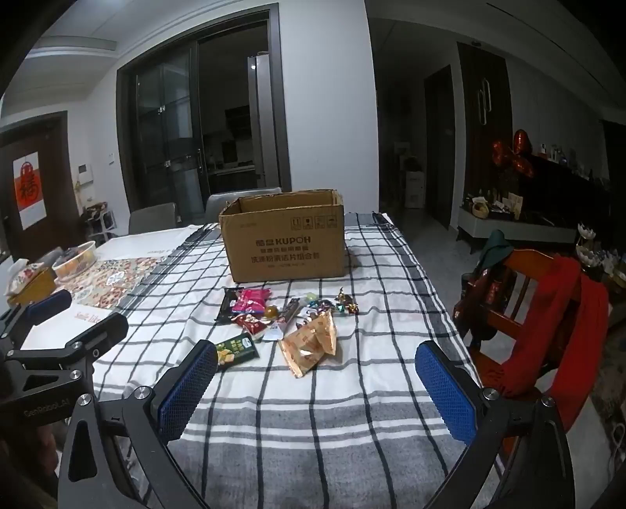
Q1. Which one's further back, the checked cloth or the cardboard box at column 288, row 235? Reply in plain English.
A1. It would be the cardboard box.

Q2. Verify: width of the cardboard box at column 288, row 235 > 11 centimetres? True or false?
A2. true

